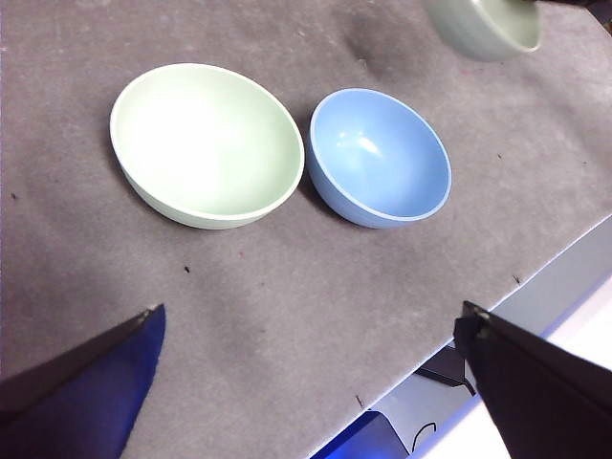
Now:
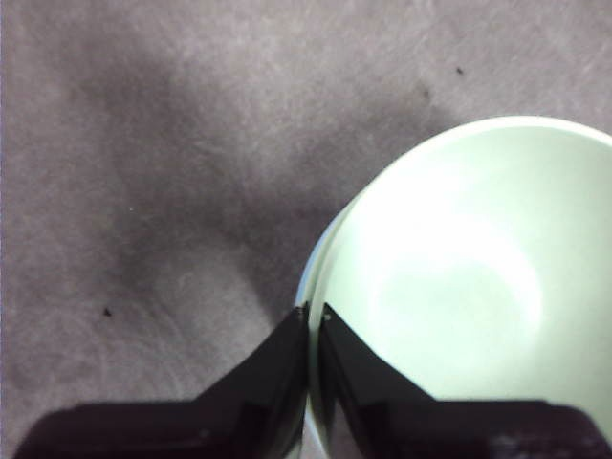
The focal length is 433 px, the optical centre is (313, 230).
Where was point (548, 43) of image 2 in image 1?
[420, 93]
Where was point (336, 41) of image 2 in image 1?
[322, 66]
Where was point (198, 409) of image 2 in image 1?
on the gripper
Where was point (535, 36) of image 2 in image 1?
[415, 89]
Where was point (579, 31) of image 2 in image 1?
[435, 93]
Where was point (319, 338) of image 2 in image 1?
on the gripper
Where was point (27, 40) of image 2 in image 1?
[176, 24]
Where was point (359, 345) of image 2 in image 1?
on the gripper
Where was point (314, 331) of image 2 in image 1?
on the gripper
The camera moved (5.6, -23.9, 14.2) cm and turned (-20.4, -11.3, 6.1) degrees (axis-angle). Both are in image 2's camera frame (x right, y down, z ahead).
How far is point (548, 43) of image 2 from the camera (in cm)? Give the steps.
Match in image 1: (420, 93)
Lens distortion: small
With the camera's turn undone = (420, 93) rotated by (20.4, 11.3, -6.1) degrees = (524, -150)
Parallax in y = -150 − 43 = -193 px
Pixels from centre = -150 − 230 = -380 px
Depth = (focal length × move down − pixels from centre × move ahead) ÷ parallax = (433 × (-23.9) − (-380) × 14.2) ÷ (-193) = (-10348.7 − (-5396)) ÷ (-193) = -4952.7 ÷ (-193) = 25.7 cm
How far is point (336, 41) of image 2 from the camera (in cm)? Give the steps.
Match in image 1: (322, 66)
Lens distortion: small
With the camera's turn undone = (322, 66) rotated by (20.4, 11.3, -6.1) degrees = (390, -161)
Parallax in y = -161 − 41 = -202 px
Pixels from centre = -161 − 230 = -391 px
Depth = (focal length × move down − pixels from centre × move ahead) ÷ parallax = (433 × (-23.9) − (-391) × 14.2) ÷ (-202) = (-10348.7 − (-5552.2)) ÷ (-202) = -4796.5 ÷ (-202) = 23.7 cm
